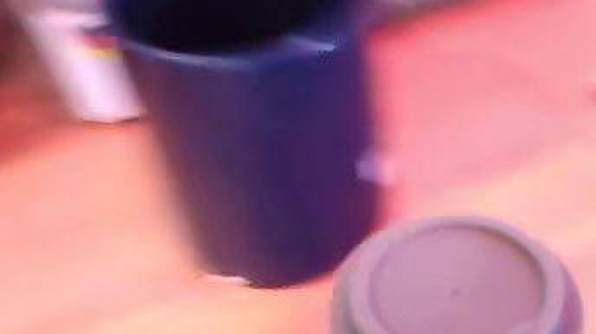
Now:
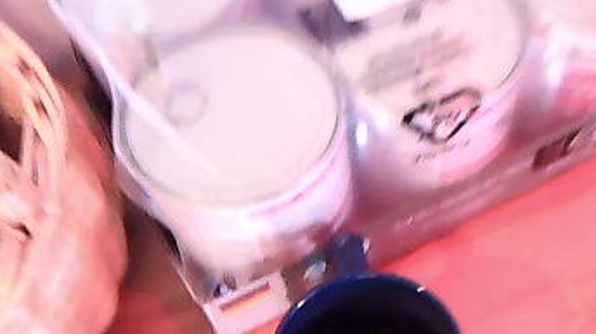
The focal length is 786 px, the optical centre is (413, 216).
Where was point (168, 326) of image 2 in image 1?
[32, 116]
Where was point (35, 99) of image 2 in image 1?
out of view
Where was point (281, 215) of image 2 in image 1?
out of view
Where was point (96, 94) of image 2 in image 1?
out of view
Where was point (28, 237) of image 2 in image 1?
out of view
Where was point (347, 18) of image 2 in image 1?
out of view
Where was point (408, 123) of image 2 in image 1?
out of view
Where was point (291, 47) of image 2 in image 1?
out of view
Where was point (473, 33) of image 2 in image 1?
out of view
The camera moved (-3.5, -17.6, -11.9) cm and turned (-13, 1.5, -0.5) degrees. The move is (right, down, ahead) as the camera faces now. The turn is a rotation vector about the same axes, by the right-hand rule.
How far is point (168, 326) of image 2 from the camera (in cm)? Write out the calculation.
Same point in image 1: (32, 116)
Lens distortion: small
Without the rotation = (32, 116) rotated by (13, -1.5, 0.5) degrees = (-15, -81)
Parallax in y = -81 − 326 = -407 px
Pixels from centre = -81 − 216 = -297 px
Depth = (focal length × move down − pixels from centre × move ahead) / parallax = (786 × (-17.6) − (-297) × (-11.9)) / (-407) = (-13833.6 − 3534.3) / (-407) = -17367.9 / (-407) = 42.7 cm
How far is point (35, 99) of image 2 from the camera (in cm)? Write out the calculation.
Same point in image 1: out of view, so can't triangulate
Depth ≈ 35.0 cm
